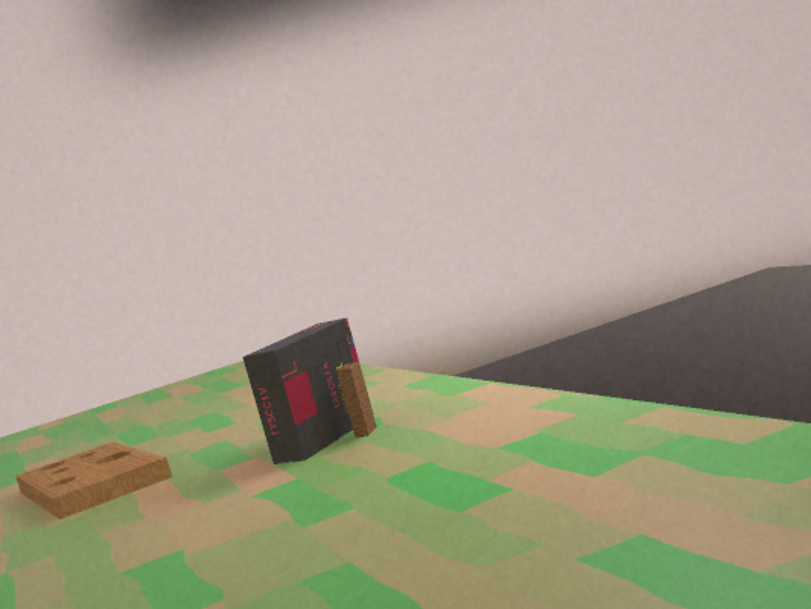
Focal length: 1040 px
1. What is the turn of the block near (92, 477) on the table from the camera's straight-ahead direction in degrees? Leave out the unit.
30
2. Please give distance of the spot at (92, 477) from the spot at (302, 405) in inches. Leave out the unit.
9.3
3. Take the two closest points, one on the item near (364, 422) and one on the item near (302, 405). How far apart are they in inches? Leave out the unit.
0.6
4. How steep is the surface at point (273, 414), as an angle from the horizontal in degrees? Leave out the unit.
90
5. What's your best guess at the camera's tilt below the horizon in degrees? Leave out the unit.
6
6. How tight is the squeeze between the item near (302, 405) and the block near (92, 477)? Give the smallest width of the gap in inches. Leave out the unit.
4.9
